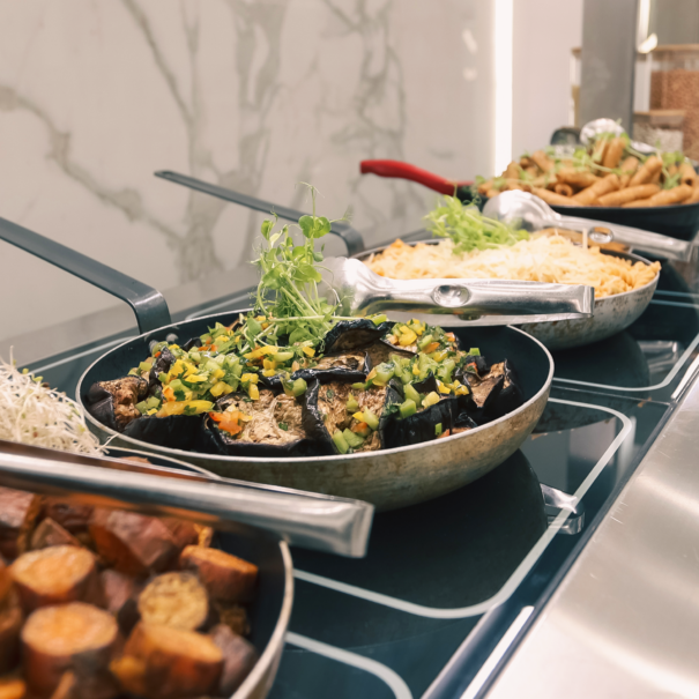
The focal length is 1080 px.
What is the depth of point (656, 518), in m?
0.609
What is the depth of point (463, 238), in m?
0.951
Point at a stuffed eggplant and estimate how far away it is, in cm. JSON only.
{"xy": [304, 374], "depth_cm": 63.3}
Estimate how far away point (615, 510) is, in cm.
61.4
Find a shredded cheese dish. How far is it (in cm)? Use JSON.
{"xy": [518, 265], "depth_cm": 86.3}
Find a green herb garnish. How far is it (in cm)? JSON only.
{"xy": [469, 227], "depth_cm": 95.2}
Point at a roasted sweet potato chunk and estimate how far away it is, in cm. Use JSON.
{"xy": [66, 644], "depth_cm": 45.0}
